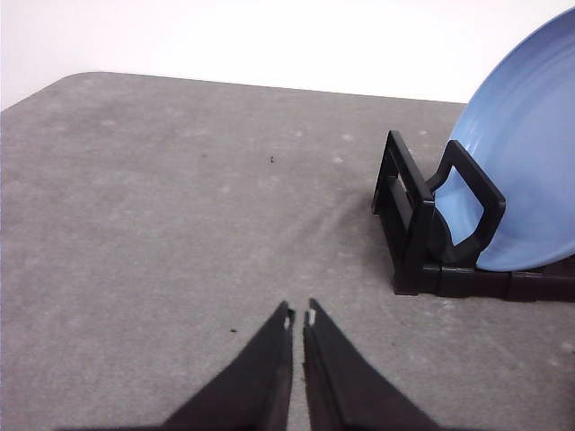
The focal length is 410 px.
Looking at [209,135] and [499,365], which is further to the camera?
[209,135]

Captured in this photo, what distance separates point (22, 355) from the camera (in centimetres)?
23.1

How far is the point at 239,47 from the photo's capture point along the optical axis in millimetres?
683

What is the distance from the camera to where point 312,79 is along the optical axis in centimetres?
70.6

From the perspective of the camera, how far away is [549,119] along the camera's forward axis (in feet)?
1.02

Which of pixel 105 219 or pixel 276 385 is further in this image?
pixel 105 219

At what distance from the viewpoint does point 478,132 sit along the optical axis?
376 mm

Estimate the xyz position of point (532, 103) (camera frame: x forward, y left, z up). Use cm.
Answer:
(33.6, -19.1, 9.1)

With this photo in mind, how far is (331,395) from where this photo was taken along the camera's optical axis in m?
0.08

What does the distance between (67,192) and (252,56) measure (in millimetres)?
420

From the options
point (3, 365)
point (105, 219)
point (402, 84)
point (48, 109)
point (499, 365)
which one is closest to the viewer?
point (3, 365)

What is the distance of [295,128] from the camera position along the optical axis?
56.0 centimetres

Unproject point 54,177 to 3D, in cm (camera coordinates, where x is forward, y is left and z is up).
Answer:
(40.1, 23.9, 3.7)

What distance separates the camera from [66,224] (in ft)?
1.10

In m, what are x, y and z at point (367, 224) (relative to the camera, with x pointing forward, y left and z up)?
(0.374, -0.062, -0.008)

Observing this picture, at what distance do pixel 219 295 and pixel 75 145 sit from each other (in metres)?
0.30

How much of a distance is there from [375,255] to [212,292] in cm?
13.5

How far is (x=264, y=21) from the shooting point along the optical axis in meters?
0.66

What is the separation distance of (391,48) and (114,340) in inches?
24.01

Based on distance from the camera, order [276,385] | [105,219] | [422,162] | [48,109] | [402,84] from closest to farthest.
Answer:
[276,385] → [105,219] → [422,162] → [48,109] → [402,84]

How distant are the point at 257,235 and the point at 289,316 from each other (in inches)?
9.24

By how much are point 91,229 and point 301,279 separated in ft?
0.58
